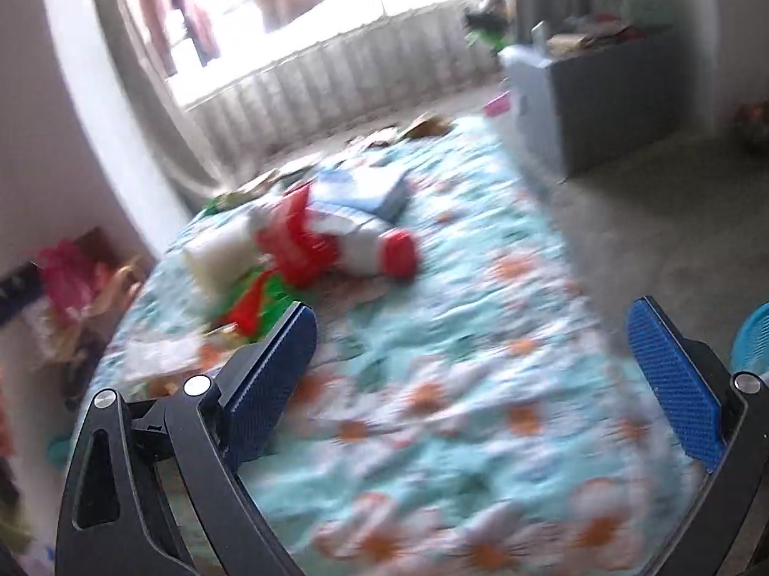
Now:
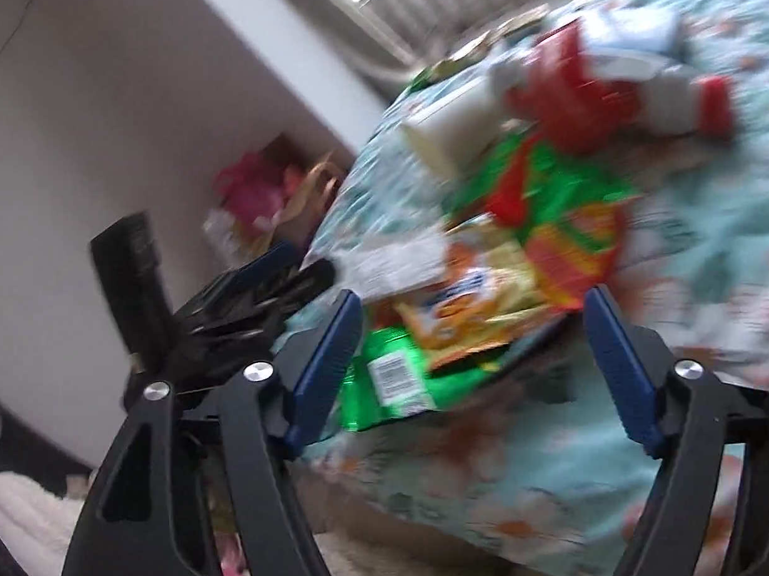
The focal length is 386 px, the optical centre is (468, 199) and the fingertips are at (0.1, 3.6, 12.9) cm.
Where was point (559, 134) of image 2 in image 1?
[284, 270]
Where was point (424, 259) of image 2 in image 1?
[186, 352]
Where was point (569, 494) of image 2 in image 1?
[274, 516]
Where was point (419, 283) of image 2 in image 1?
[181, 369]
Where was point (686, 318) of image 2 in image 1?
[351, 401]
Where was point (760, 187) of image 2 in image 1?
[420, 314]
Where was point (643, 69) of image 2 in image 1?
[346, 225]
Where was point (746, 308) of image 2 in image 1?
[391, 396]
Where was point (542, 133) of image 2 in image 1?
[276, 268]
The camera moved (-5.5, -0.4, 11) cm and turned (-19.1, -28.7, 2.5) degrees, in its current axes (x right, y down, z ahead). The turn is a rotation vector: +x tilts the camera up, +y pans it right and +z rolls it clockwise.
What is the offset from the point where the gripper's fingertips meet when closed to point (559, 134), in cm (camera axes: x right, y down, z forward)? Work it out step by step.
Same point in image 1: (284, 270)
Lens distortion: too large to triangulate
Estimated depth: about 26.1 cm
Right of the camera: about 6.3 cm
Down from the camera: about -4.5 cm
Offset = (right, down, depth) - fingertips = (6.3, -4.5, 26.1) - (0.1, 3.6, 12.9) = (6.2, -8.1, 13.2) cm
Is that point where the fingertips would close? no
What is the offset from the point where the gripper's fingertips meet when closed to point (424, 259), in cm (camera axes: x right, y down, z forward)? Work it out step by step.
Same point in image 1: (186, 352)
Lens distortion: too large to triangulate
Estimated depth: about 25.5 cm
Right of the camera = (x - centre x) * depth / focal length = (424 - 468) * 25.5 / 386 = -2.9 cm
Down from the camera = (y - centre y) * depth / focal length = (259 - 199) * 25.5 / 386 = 4.0 cm
Offset = (right, down, depth) - fingertips = (-2.9, 4.0, 25.5) - (0.1, 3.6, 12.9) = (-3.0, 0.4, 12.6) cm
Is that point where the fingertips would close? no
